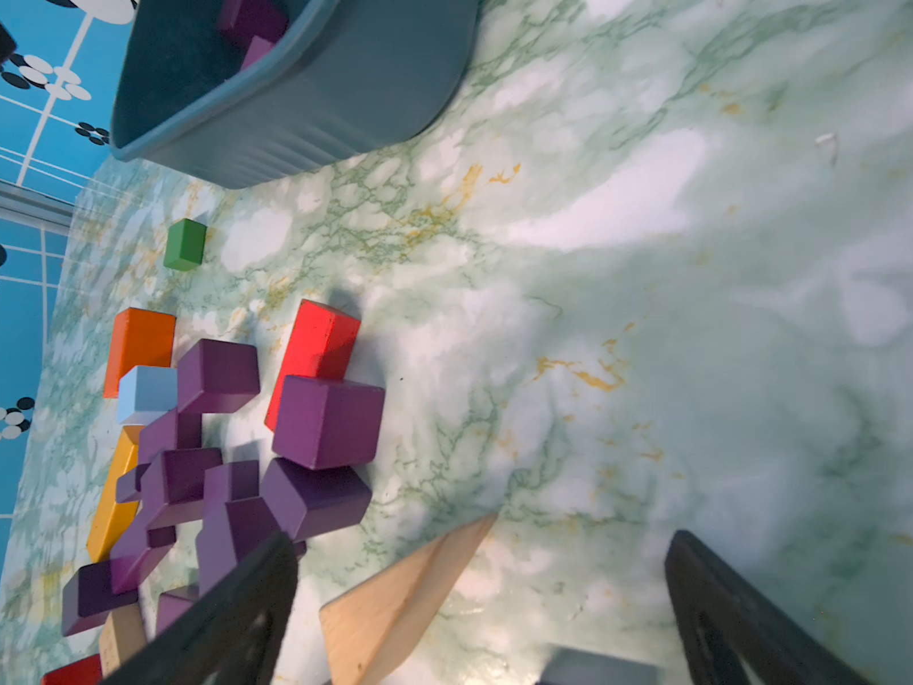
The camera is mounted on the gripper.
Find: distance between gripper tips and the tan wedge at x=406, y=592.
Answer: The distance from the fingertips to the tan wedge at x=406, y=592 is 2.7 centimetres.
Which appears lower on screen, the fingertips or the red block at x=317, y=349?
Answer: In the image, the fingertips appear lower than the red block at x=317, y=349.
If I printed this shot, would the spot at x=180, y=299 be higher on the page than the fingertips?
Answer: Yes.
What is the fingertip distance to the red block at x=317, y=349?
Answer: The distance from the fingertips to the red block at x=317, y=349 is 11.0 centimetres.
